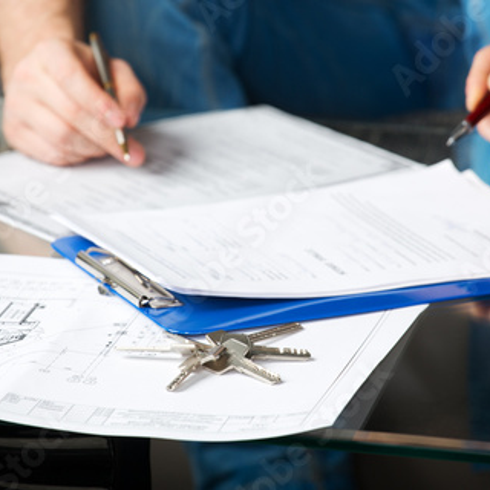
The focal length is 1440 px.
The bunch of keys @ 233,354: how long in millimetres? Digits only. -> 89
Based on this photo, what's the distance between the silver pen @ 107,86 and the white document @ 167,170 in millimetres? Digits only. -> 77
Please give distance of the blue clipboard @ 277,310 from the bunch of keys @ 233,354. Report lengths in millimetres. Digits only. -> 51
Which is the closer of the two, the bunch of keys @ 233,354 or the white document @ 167,170? -> bunch of keys
